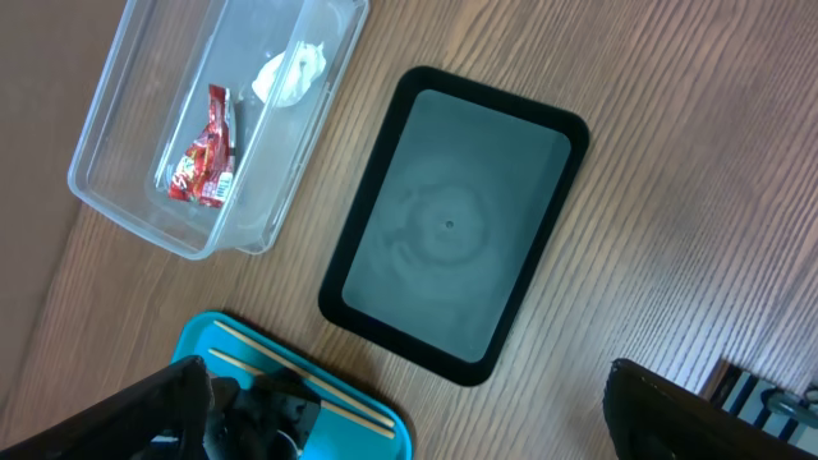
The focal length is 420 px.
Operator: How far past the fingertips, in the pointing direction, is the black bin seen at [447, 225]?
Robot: The black bin seen at [447, 225] lies ahead of the gripper tips, along the gripper axis, by 0.321 meters.
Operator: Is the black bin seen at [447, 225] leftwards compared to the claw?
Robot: No.
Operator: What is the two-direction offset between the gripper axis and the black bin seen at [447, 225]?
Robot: The sideways and vertical offset from the gripper's axis to the black bin seen at [447, 225] is 0.042 meters to the right and 0.105 meters down.
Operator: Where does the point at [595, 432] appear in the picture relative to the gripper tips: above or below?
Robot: The point at [595, 432] appears below the gripper tips in the picture.
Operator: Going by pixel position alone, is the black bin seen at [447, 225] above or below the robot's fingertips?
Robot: The black bin seen at [447, 225] appears above the robot's fingertips in the picture.
